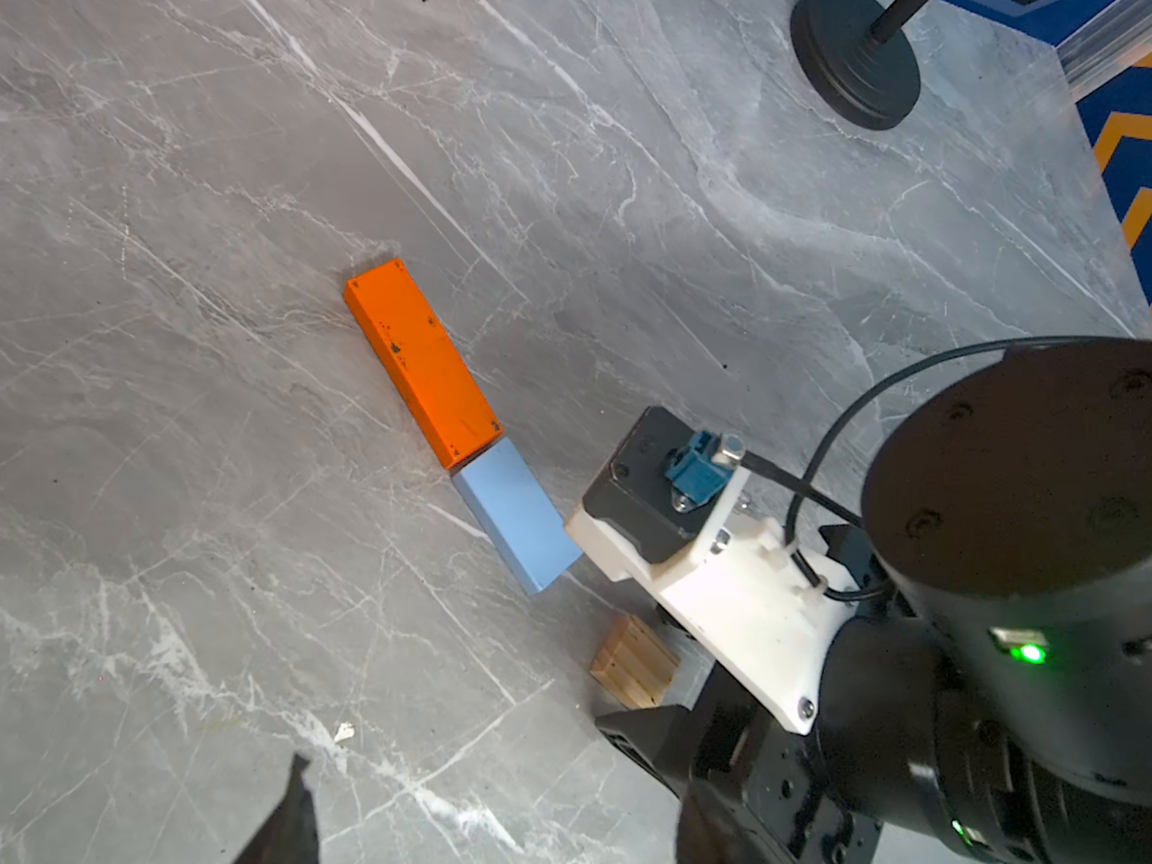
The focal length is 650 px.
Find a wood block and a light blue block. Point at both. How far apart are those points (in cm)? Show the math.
Wood block: pixel (637, 666), depth ≈ 28.8 cm
Light blue block: pixel (495, 480), depth ≈ 28.7 cm
Offset across the image ≈ 9.9 cm
Depth offset = 28.8 − 28.7 = 0.1 cm
Total distance = √(offset across the image² + depth offset²) = √(9.9² + 0.1²) = 9.9 cm
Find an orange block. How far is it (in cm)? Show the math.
Location: (423, 362)
Edge pixels: (370, 272), (477, 453)
Size in pixels = √((477 − 370)² + (453 − 272)²) = 210 px
True size ≈ 9.0 cm
Distance from the camera = focal length × true size ÷ size in pixels = 650 × 9.0 ÷ 210 = 27.9 cm
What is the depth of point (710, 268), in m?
0.389
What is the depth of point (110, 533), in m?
0.240
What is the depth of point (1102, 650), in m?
0.112
